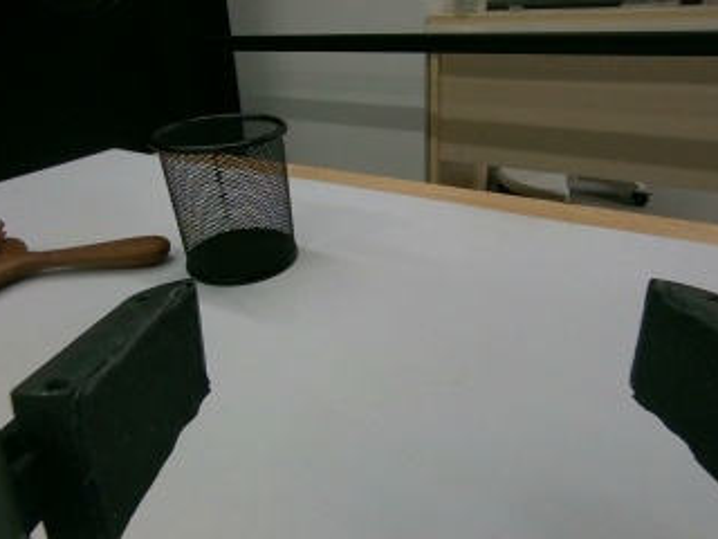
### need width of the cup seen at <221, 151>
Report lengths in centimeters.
~7.4 cm

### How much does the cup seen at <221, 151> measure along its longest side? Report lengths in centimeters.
~12.6 cm

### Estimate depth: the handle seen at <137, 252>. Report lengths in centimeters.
~35.5 cm

